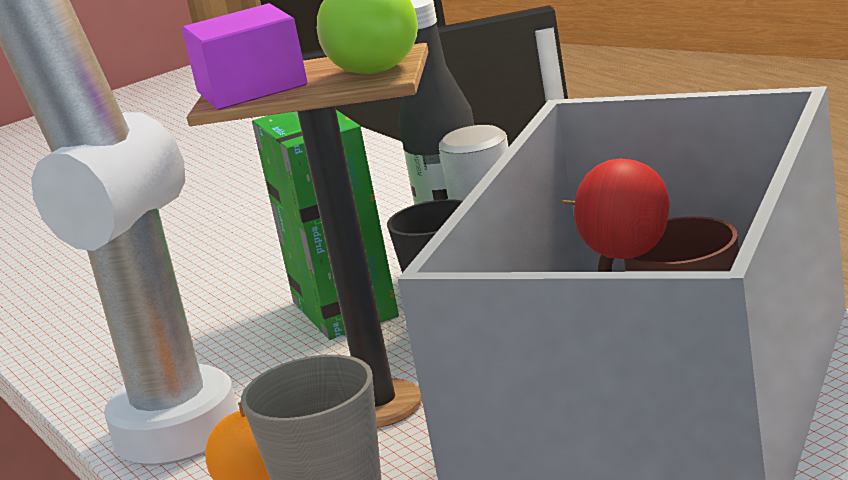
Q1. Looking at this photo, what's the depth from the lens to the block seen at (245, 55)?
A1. Depth: 103 cm.

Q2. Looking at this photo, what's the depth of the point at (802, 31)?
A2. Depth: 462 cm.

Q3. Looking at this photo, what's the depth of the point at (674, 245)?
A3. Depth: 114 cm.

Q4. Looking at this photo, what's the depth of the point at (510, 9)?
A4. Depth: 529 cm.

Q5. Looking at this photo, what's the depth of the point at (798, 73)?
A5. Depth: 453 cm.

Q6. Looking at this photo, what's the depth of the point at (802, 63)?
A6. Depth: 461 cm.

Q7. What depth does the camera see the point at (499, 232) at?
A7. It's roughly 106 cm from the lens.

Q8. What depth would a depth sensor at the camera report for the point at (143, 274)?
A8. Estimated at 110 cm.

